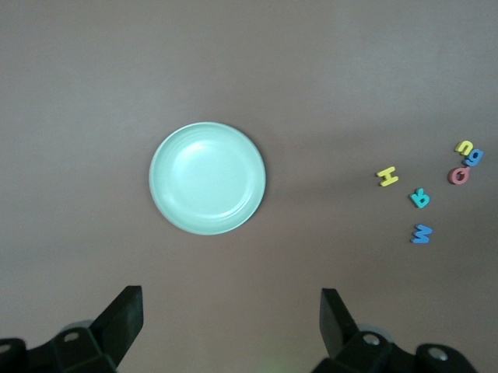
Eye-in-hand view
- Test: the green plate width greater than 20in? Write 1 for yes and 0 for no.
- 0
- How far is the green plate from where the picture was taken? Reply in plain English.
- About 21.5in.
